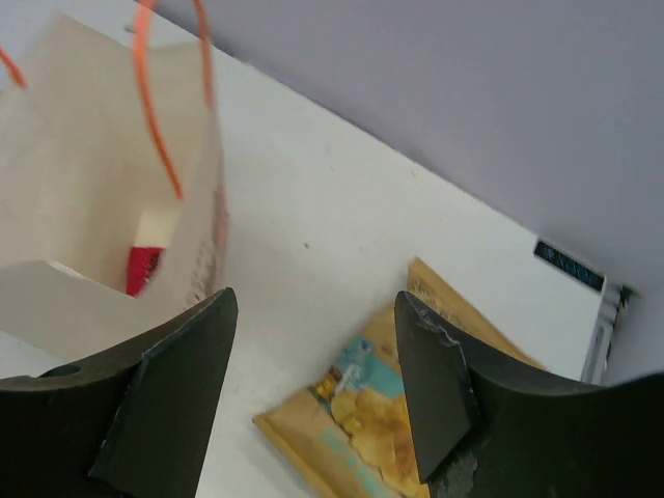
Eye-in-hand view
**what is distance of the point at (x=185, y=461) to the camera
I need it in metres. Number only.**
0.100

**Is the point at (x=316, y=351) nearer to the camera than the point at (x=439, y=167), or the other way round?**
point at (x=316, y=351)

**Depth to the point at (x=350, y=53), please. I need it in metres. Number only.**
0.547

**Could you estimate how far the point at (x=436, y=248) is from the camera, in metres? Number only.**
0.564

**Length of the straight line joining the point at (x=439, y=167) and the point at (x=29, y=265), in metres? Number only.**
0.537

